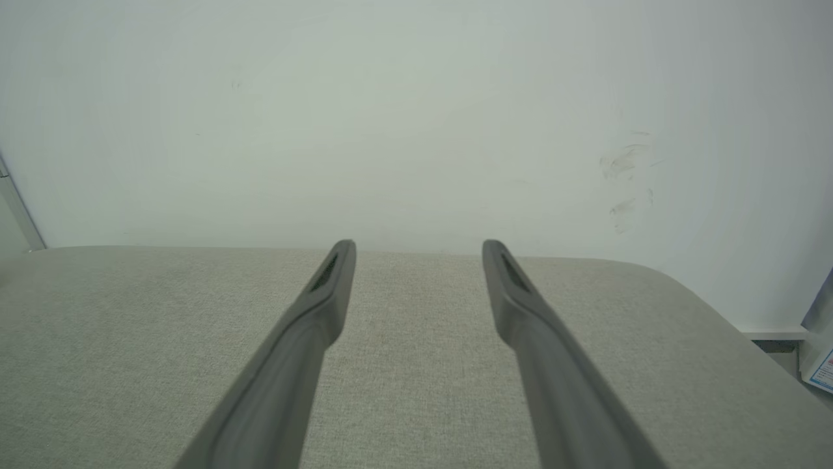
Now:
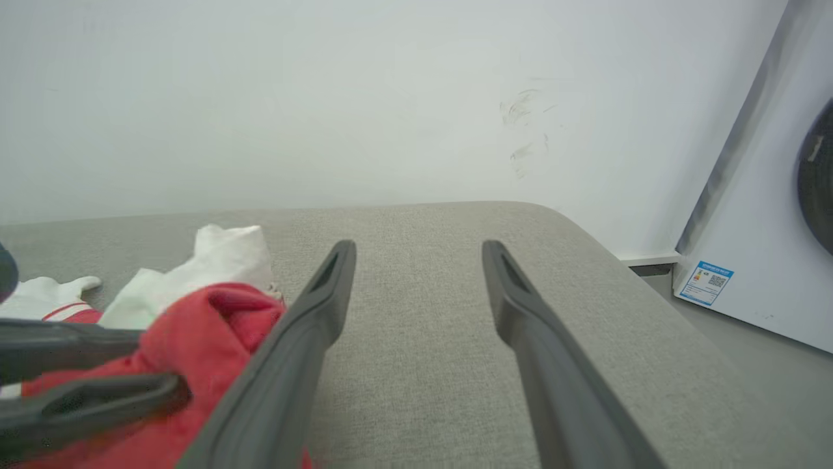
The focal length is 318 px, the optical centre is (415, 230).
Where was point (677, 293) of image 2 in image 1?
[806, 378]
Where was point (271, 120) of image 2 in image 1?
[377, 169]
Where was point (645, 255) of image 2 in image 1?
[767, 329]
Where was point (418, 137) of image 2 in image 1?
[513, 189]
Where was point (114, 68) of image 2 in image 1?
[254, 122]
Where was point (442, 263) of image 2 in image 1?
hidden
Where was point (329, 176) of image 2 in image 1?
[422, 221]
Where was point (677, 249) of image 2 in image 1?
[803, 324]
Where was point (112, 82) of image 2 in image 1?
[251, 133]
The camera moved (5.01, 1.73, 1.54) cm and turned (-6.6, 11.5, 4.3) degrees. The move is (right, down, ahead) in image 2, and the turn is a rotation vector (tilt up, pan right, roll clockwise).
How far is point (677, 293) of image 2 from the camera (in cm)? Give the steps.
Same point in image 1: (806, 378)
Lens distortion: too large to triangulate
Estimated depth ~ 85.5 cm
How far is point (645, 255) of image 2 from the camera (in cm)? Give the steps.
Same point in image 1: (767, 329)
Lens distortion: too large to triangulate
Estimated depth ~ 87.2 cm
